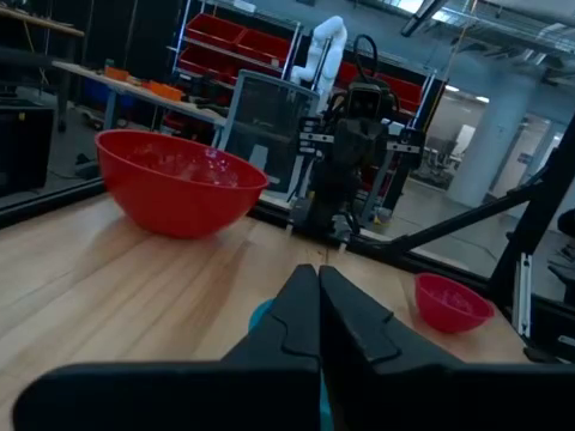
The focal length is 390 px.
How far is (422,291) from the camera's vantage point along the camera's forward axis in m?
0.57

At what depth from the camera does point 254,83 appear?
210.7cm

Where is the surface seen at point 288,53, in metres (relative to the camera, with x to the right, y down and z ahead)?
(0.005, -1.439, 3.441)

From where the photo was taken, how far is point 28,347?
12.12 inches

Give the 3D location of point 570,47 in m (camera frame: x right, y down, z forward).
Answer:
(2.944, -1.750, 3.985)

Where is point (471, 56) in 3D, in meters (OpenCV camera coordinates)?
(2.142, -1.850, 4.489)

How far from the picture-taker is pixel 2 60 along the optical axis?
2.85 m

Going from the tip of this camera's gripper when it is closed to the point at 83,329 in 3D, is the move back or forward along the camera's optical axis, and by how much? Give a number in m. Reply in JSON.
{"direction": "forward", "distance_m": 0.235}

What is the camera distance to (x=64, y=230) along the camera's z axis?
49.9 cm

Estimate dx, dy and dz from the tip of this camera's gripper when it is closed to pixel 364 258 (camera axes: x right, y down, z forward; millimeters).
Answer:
(138, 62, 637)

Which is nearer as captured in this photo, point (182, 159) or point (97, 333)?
point (97, 333)

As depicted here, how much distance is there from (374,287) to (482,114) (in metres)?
4.71

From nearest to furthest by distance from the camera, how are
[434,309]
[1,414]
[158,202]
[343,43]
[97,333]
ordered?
[1,414]
[97,333]
[158,202]
[434,309]
[343,43]

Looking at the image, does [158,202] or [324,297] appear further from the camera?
[158,202]

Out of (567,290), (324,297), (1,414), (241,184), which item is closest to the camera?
(324,297)

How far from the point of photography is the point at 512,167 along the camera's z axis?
472.0cm

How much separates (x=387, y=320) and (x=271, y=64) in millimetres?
3617

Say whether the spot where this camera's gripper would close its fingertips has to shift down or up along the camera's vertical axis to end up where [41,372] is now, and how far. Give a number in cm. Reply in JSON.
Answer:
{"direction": "down", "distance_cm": 9.9}

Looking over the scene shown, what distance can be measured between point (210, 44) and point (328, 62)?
151.9cm

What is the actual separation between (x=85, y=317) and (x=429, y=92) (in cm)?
414.1

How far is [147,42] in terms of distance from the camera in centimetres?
346.9

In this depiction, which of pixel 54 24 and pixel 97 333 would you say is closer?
pixel 97 333

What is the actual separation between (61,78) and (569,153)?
3585 mm

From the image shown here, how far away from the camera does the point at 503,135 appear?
4.58 metres

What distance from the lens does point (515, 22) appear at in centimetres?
399.7

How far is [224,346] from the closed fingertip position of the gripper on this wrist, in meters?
0.30

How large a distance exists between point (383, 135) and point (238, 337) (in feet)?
1.10
